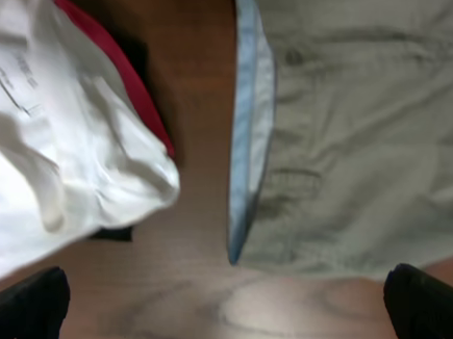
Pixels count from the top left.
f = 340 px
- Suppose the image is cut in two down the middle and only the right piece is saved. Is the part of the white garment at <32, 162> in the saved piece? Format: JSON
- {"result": "no"}
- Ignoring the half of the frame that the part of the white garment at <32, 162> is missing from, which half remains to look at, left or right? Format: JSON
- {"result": "left"}
